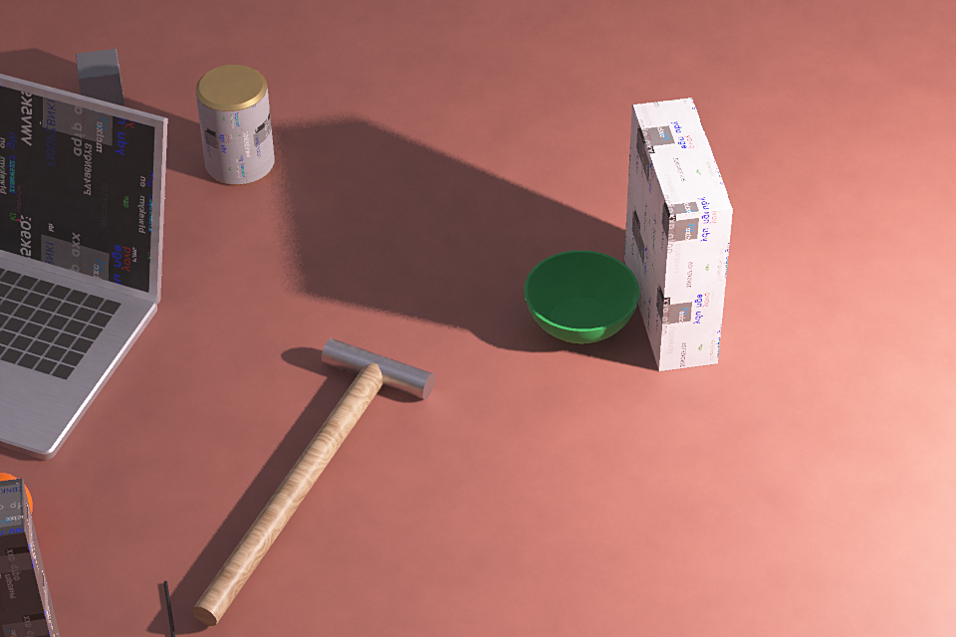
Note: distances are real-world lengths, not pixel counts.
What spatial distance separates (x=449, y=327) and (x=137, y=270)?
1.031ft

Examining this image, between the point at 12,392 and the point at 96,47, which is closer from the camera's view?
the point at 12,392

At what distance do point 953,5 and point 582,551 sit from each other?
91.6 cm

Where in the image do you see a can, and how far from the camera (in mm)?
(235, 124), 2328 mm

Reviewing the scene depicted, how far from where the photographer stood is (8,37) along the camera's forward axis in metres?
2.572

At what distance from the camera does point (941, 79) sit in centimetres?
250.4

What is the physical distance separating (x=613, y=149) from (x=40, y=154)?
0.611 m

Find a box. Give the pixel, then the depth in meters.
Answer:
(677, 233), 2.067 meters

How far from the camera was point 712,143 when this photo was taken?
2.432 metres

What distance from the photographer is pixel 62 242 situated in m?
2.263

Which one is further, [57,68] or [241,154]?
[57,68]

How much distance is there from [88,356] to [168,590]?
0.298 meters

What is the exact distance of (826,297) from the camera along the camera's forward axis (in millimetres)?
2266

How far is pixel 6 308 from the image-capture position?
2.248 meters

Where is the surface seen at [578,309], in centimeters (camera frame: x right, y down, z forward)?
(10.0, -0.9, 225.2)

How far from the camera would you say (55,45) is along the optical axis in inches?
100.84

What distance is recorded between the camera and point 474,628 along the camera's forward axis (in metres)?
1.982

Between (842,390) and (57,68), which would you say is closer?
(842,390)

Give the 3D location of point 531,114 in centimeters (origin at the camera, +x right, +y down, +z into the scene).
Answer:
(5.8, -22.2, 246.8)
